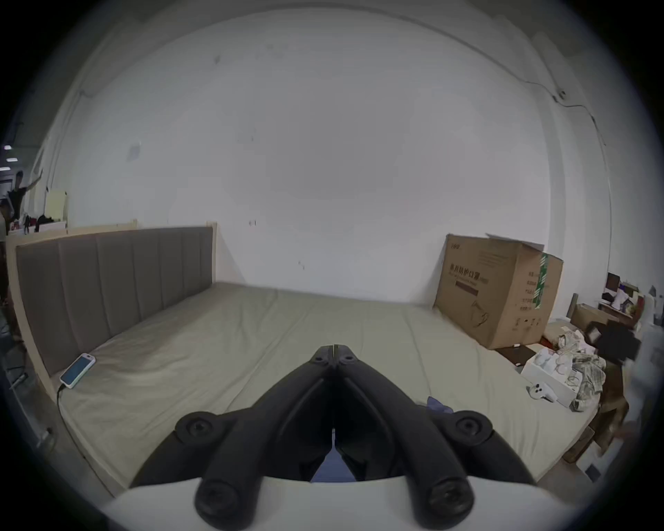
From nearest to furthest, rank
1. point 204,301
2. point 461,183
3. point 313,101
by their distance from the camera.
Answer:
point 204,301 < point 313,101 < point 461,183

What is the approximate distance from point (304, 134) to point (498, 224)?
4.996 ft

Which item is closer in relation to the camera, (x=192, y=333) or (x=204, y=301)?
(x=192, y=333)

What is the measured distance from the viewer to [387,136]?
1.023 m

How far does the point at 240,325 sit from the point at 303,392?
0.736m

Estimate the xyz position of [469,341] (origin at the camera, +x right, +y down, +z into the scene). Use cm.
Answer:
(64.5, 35.3, 73.6)

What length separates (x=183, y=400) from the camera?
0.297 metres

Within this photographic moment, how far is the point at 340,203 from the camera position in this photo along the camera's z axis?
110.8cm

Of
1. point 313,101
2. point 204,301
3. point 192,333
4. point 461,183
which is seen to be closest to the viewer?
point 192,333

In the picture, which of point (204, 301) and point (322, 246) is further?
point (322, 246)

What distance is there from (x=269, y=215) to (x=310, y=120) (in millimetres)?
654

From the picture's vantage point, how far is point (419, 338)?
763 millimetres

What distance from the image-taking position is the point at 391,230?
1145 mm

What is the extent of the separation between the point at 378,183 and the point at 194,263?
3.749ft

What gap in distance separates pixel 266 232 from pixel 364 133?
0.858m

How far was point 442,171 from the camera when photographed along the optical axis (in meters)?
1.070

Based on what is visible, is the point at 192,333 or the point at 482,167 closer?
the point at 192,333

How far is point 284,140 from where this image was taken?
3.339ft

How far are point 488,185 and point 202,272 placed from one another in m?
2.022

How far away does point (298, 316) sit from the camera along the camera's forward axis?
2.816 ft

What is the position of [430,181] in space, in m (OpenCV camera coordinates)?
(0.625, -0.545, 1.084)

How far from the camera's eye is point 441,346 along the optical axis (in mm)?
692

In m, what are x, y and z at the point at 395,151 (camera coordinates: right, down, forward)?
(0.394, -0.714, 1.045)
